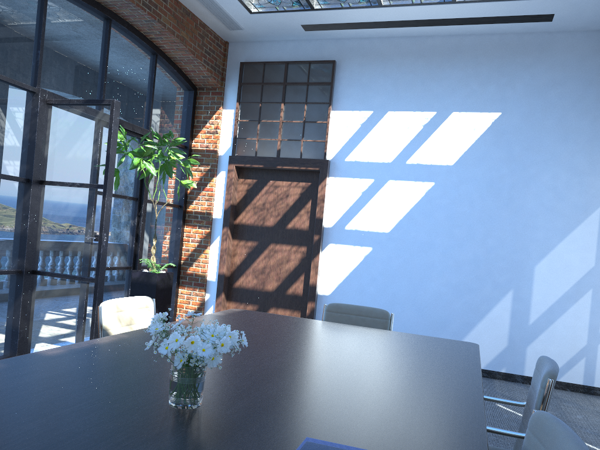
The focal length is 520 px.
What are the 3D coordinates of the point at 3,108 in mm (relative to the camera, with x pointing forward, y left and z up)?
(4447, 2537, 1179)

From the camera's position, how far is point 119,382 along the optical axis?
1.88 meters

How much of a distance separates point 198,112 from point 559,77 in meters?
4.55

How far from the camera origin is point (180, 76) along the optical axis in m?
6.83

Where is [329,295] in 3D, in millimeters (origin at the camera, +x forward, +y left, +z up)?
(6636, -371, -630)

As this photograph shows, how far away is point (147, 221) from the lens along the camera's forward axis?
6.56 metres

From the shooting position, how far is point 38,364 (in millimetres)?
2023

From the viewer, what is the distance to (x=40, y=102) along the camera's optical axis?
4704 mm

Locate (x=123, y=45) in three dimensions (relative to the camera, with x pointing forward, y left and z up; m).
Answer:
(5.81, 1.98, 2.24)

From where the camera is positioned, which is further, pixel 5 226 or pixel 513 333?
pixel 513 333

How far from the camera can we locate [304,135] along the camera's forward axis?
673 cm

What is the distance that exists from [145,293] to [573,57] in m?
5.43

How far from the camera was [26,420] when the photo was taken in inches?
57.3

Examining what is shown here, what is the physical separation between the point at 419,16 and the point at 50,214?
4.41 metres

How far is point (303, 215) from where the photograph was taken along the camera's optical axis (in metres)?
6.82

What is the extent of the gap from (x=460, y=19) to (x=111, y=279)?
5276 millimetres

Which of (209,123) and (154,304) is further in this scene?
(209,123)

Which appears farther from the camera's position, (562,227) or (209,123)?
(209,123)

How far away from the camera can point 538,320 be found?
587 cm

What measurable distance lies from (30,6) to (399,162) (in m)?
4.18

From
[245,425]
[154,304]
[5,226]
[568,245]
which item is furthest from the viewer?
[568,245]

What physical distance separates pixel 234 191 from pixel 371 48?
2.55 meters

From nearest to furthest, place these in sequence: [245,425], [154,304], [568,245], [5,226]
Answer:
[245,425]
[154,304]
[5,226]
[568,245]
